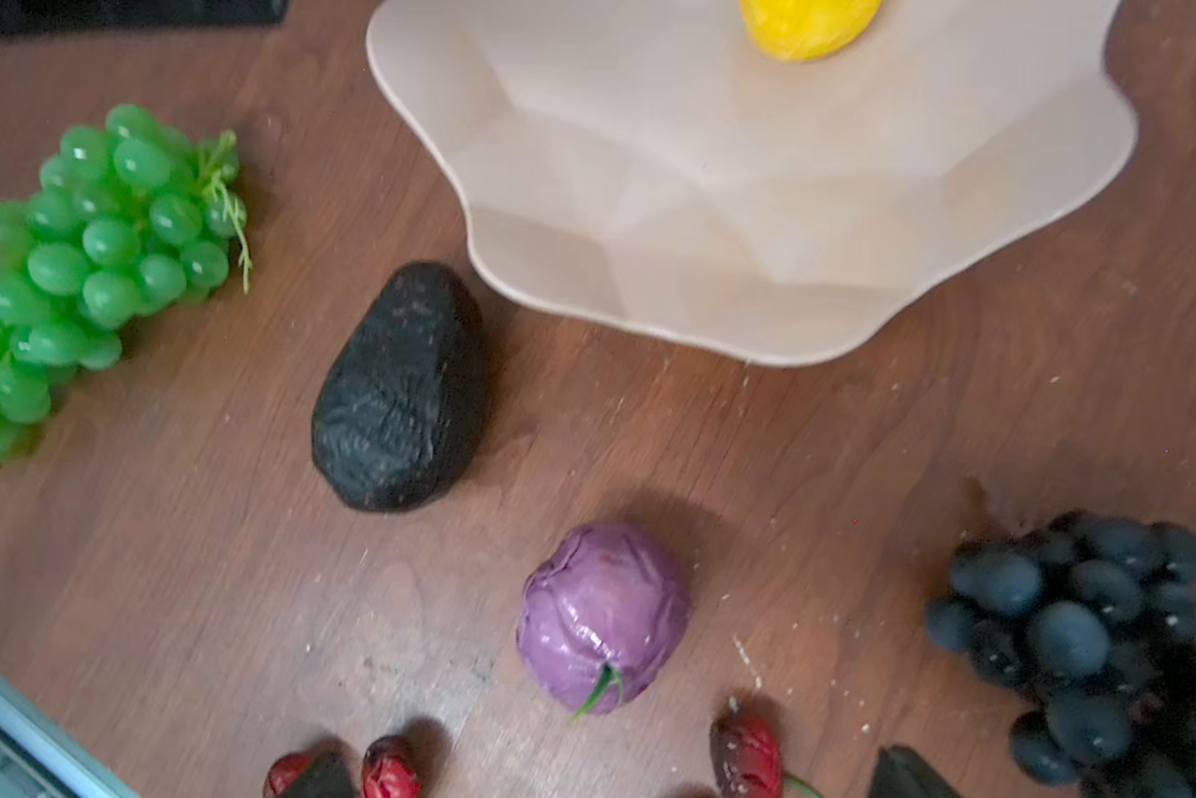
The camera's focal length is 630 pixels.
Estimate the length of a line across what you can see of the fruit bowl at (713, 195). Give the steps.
Actual size ≈ 22.4 cm
Edge pixels: (408, 121), (1134, 121)
Apparent size = 1134 - 408 = 726 px
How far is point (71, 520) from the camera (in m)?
0.292
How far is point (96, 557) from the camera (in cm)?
28.7
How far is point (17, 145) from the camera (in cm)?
33.1
